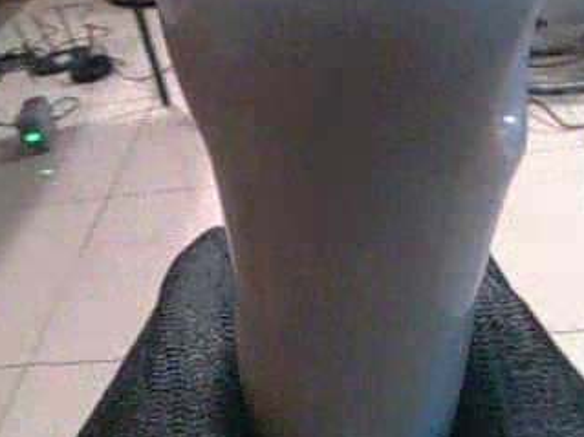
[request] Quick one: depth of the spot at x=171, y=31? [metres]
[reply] 0.065
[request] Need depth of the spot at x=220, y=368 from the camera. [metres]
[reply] 0.064
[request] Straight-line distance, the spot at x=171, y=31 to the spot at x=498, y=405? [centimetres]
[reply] 4.4
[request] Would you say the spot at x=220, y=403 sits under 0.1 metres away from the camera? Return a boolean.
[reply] true
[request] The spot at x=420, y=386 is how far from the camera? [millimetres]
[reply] 60
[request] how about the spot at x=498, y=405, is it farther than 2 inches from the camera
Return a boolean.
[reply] true
